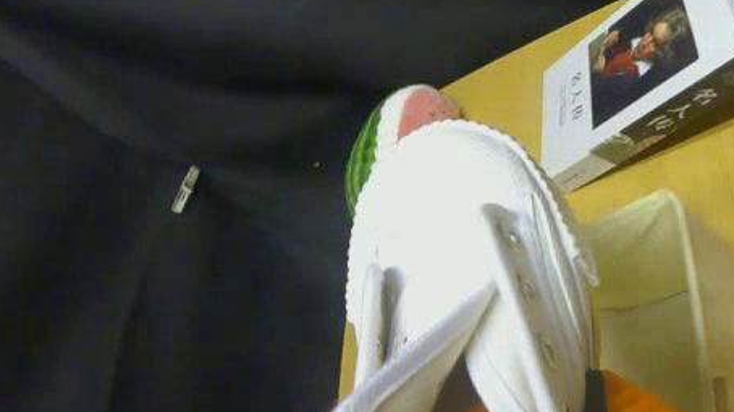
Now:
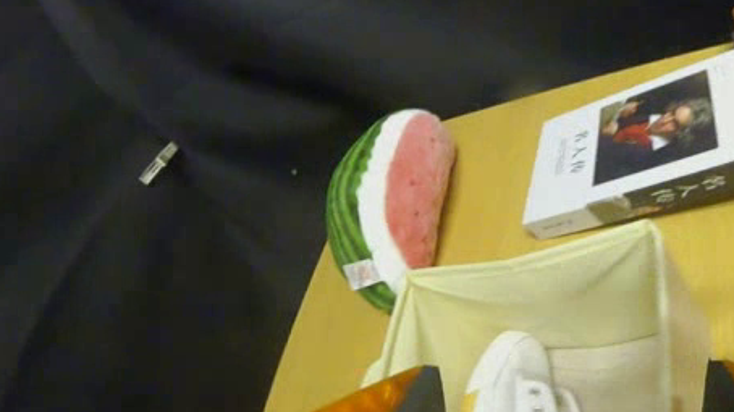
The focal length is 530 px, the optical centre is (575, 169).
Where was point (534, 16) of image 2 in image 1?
out of view
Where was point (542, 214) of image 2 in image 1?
[556, 168]
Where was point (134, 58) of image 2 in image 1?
[131, 95]
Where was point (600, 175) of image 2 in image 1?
[598, 115]
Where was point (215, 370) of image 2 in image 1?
[288, 372]
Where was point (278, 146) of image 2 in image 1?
[293, 144]
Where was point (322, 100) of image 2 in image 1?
[322, 93]
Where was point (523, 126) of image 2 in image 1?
[521, 81]
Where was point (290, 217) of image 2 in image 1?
[319, 208]
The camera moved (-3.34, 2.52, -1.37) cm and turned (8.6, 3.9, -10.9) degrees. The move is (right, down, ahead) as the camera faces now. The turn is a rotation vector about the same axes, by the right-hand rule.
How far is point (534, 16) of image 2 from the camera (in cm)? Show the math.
Match in image 1: out of view, so can't triangulate
Depth ≈ 79.4 cm
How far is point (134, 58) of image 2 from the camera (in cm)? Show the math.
Match in image 1: (131, 95)
Lens distortion: too large to triangulate
Depth ≈ 77.2 cm
